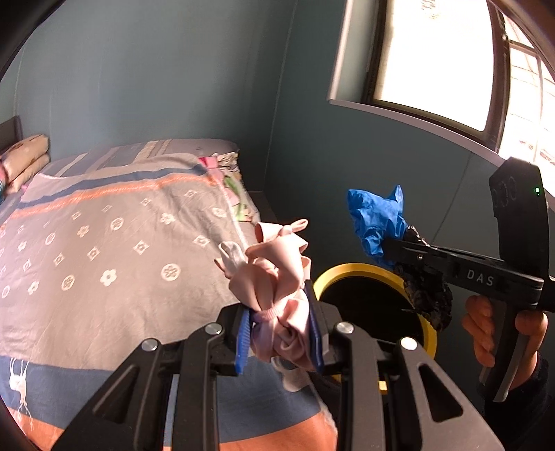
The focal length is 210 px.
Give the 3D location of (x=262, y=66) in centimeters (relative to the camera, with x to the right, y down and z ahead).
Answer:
(-11.8, -126.5, 122.1)

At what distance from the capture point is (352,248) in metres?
0.733

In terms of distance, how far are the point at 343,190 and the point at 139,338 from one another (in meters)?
0.777

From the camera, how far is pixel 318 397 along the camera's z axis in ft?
0.875

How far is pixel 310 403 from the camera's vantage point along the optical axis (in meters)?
0.252

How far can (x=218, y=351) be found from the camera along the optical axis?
0.070 m

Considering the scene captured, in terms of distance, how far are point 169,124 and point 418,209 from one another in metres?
1.655

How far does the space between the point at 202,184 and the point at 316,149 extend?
0.561 metres

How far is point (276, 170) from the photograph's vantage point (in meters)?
1.510

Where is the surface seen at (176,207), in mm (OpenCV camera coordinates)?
(-302, -86, 579)

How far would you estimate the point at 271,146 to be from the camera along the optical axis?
1.604 metres

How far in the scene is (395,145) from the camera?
500 mm

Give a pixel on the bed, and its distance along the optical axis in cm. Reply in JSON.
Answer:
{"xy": [103, 243], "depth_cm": 42.9}

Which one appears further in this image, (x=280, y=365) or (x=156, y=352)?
(x=280, y=365)

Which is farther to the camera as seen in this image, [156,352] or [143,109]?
[143,109]

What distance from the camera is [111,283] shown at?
355 mm

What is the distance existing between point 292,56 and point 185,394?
1.664 meters

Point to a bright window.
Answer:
(433, 58)

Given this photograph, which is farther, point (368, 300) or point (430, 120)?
point (430, 120)
